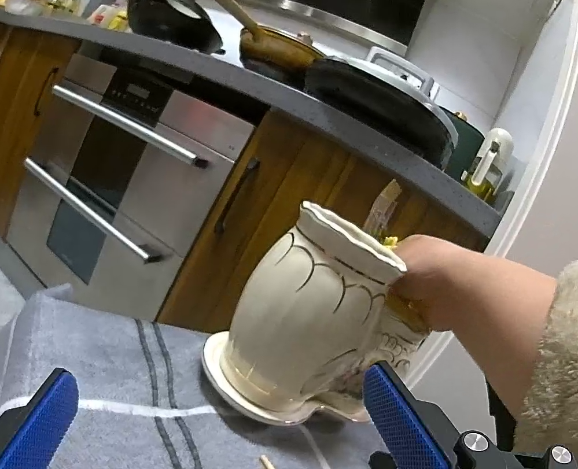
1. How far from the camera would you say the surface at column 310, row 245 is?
8.6 inches
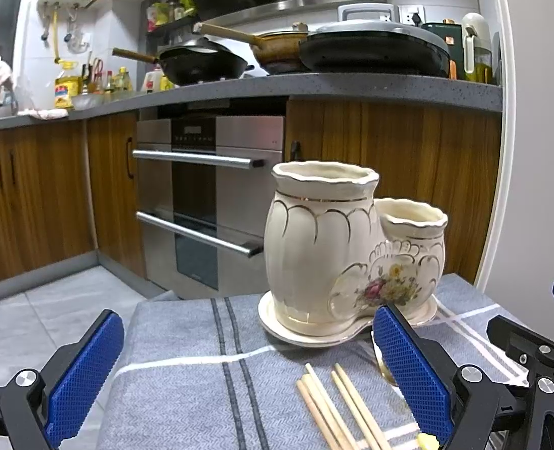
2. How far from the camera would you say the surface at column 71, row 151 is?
45.8 inches
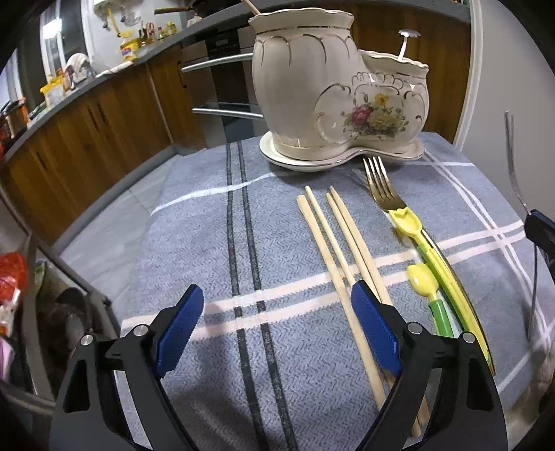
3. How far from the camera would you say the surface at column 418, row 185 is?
7.3 inches
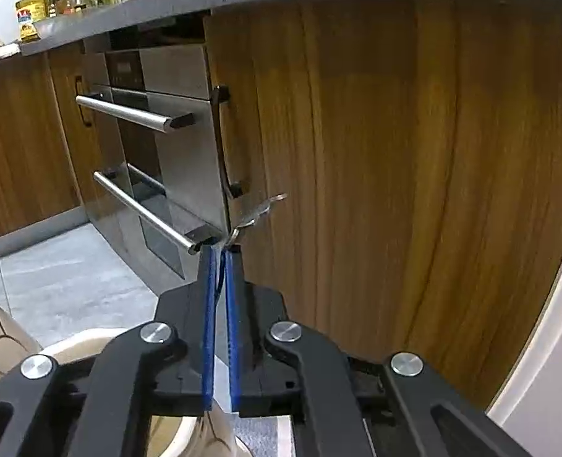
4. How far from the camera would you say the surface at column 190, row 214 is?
26.2 inches
